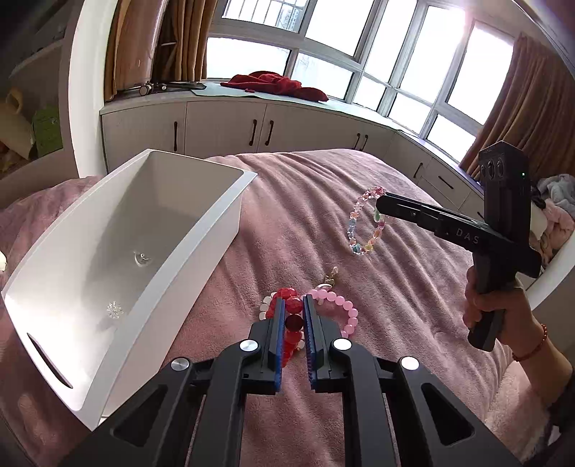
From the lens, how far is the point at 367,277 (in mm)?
295

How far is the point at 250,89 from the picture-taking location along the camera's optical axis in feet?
2.998

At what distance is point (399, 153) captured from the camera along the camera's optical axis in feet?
4.483

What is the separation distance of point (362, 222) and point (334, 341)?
12.82 inches

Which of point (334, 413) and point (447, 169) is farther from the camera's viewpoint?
point (447, 169)

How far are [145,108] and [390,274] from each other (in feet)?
3.048

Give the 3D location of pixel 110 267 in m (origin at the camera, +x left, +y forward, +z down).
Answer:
(0.238, 0.221, 0.026)

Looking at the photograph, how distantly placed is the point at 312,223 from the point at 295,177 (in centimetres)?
13.8

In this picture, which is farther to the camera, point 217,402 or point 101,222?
point 101,222

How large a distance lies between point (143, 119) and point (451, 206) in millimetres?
1739

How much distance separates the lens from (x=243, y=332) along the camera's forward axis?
0.216 meters

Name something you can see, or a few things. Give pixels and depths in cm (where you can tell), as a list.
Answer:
- white bin (230, 201): 20.5 cm
- red bead bracelet (292, 323)
- red cloth (277, 84): 95.0 cm

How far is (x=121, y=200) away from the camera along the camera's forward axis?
0.229 metres

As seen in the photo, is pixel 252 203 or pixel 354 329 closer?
pixel 354 329

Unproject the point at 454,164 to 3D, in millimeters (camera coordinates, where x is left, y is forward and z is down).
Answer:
(-1280, 1272, -649)

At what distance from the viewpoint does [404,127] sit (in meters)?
1.776

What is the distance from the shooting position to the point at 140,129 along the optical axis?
616 mm

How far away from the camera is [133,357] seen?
0.362ft
